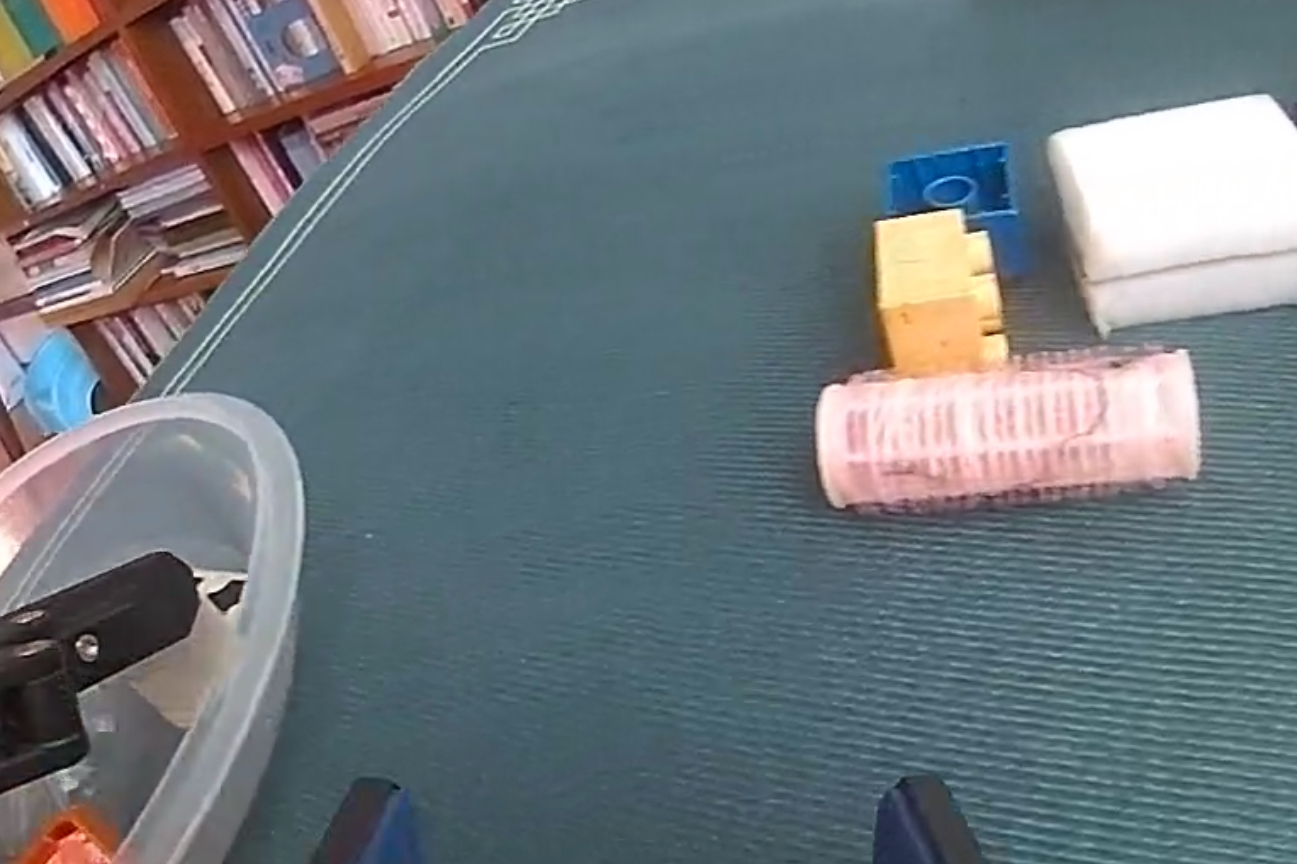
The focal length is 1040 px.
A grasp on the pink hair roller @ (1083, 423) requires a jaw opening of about 2.3cm.
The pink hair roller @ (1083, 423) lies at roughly 16.6cm from the camera.
